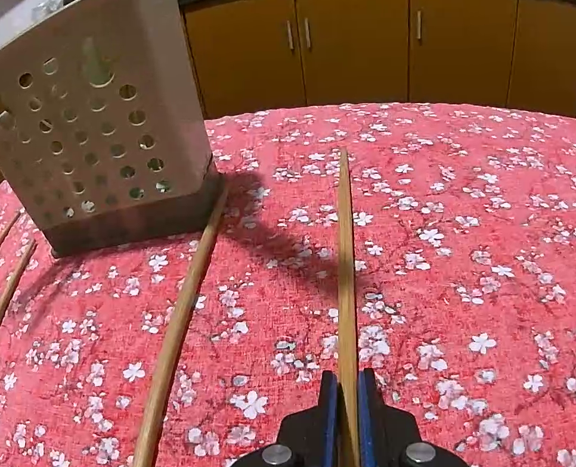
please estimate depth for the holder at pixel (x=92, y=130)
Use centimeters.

16.7

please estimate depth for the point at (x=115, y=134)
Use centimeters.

17.0

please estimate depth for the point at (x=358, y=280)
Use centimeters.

16.2

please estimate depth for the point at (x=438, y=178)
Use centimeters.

21.4

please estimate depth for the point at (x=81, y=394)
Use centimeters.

13.8

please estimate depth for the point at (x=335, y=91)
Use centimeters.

128.4

